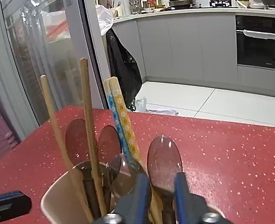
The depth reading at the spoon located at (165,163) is 15 cm.
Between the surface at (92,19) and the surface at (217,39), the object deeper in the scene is the surface at (217,39).
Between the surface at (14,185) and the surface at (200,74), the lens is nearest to the surface at (14,185).
